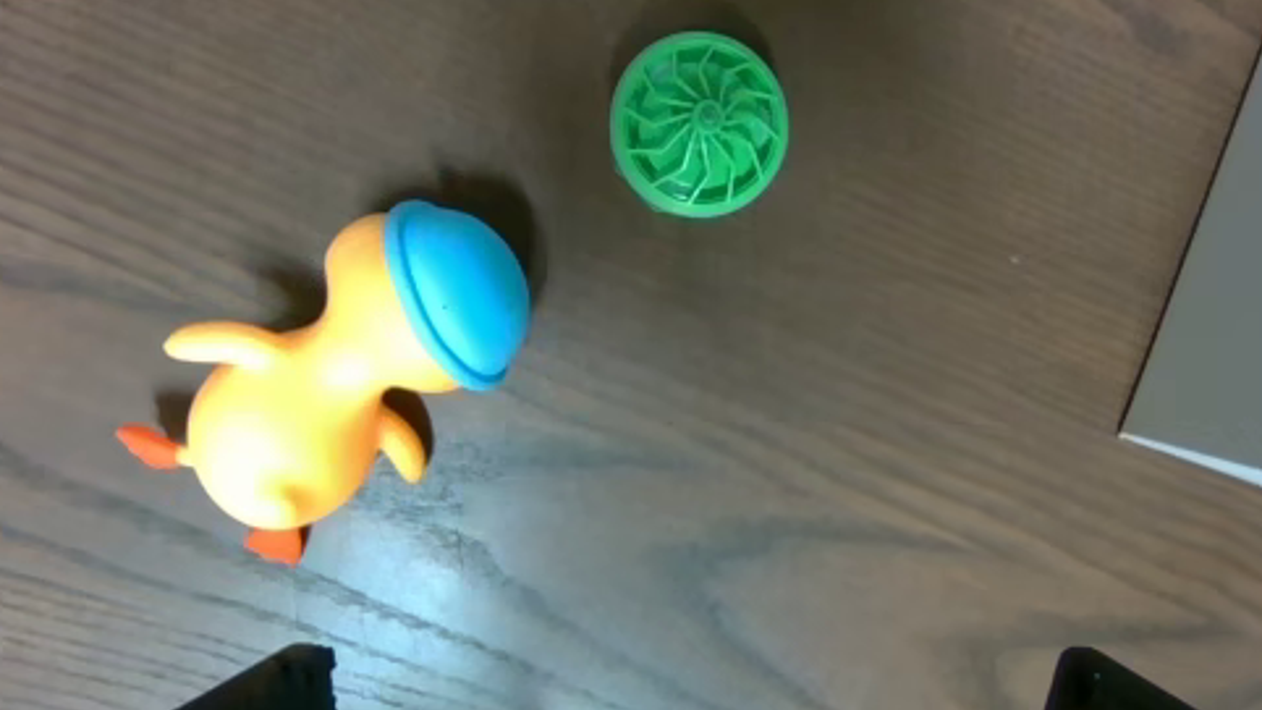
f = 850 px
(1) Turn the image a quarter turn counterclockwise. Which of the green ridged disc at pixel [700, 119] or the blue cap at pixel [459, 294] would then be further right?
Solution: the blue cap
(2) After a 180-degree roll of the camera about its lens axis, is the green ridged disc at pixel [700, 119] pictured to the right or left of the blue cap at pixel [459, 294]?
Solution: left
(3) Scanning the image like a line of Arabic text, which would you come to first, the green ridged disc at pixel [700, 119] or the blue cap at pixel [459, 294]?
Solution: the green ridged disc
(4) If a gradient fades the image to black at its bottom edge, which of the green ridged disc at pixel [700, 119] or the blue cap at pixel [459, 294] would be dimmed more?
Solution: the blue cap
